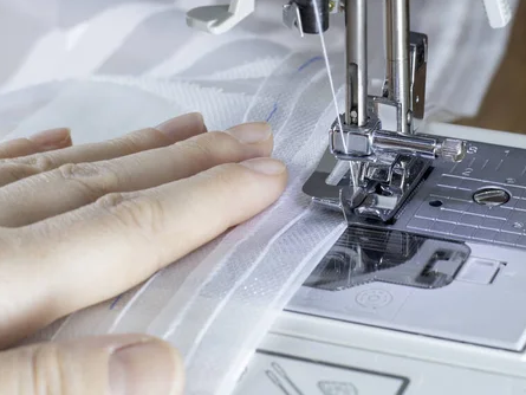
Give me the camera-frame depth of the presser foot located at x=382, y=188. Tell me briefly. That's 569 millimetres.
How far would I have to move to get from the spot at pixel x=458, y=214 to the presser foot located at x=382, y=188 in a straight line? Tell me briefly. Just about 24 millimetres.
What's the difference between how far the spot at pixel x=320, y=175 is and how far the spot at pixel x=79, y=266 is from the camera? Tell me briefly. Depth difference is 77 millimetres.
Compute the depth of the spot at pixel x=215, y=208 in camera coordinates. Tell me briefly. 544 millimetres, roughly.
